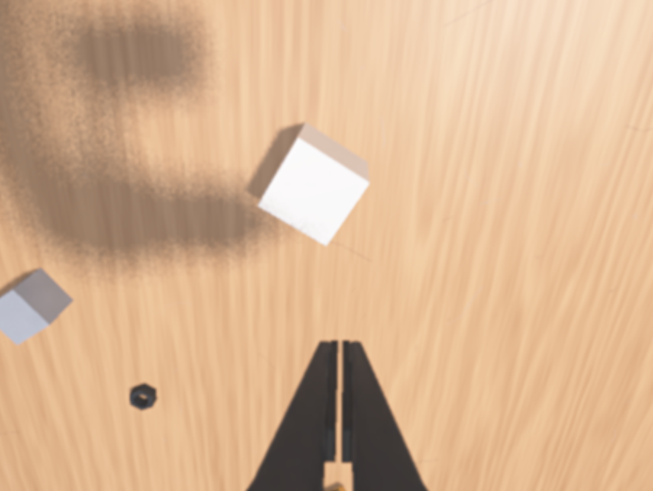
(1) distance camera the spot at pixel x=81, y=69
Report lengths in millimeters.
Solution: 260mm from the camera.
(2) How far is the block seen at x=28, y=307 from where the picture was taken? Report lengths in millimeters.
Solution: Roughly 290mm from the viewpoint.
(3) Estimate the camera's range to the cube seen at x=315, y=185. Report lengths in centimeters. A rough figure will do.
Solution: Estimated at 24cm.
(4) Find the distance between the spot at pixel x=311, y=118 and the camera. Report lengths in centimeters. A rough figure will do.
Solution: Roughly 26cm.
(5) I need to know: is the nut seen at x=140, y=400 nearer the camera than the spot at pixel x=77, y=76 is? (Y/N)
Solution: N
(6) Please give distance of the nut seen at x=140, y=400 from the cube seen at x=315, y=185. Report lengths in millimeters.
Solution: 218mm or so.
